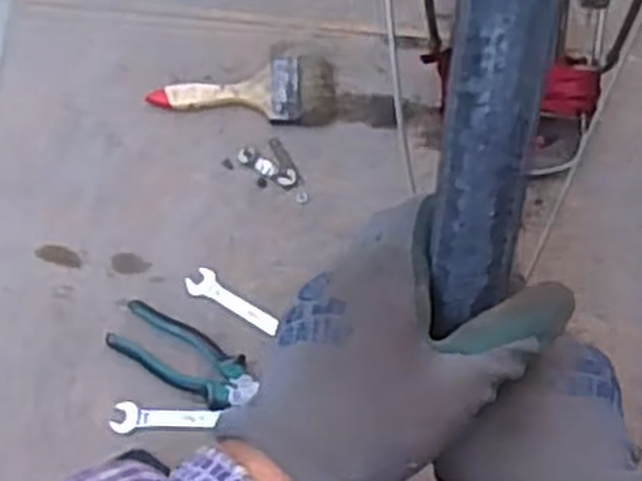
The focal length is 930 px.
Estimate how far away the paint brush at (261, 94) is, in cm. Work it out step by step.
Edges: (146, 95), (336, 94)
True size across the view: about 19.2 cm
Size in the image = sqrt((336 - 146)^2 + (95 - 94)^2) = 190 px
Distance = focal length * true size / size in the image = 930 * 19.2 / 190 = 94.0 cm
